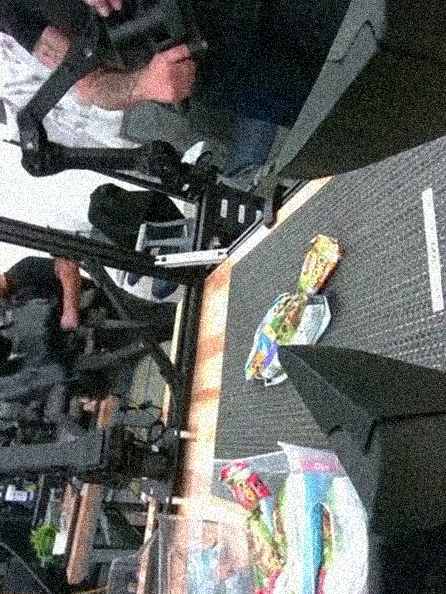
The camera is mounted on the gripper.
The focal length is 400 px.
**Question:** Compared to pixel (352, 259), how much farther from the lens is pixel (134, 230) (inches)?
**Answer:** 91.8 inches

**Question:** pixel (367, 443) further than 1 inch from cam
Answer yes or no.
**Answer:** Yes

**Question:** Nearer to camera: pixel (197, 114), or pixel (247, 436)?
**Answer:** Pixel (247, 436)

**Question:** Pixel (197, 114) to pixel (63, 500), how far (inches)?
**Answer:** 90.6 inches

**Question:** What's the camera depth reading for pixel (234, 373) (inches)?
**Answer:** 23.3 inches

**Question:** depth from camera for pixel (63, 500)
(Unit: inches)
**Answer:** 88.5 inches

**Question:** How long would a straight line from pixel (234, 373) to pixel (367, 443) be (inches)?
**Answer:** 21.2 inches

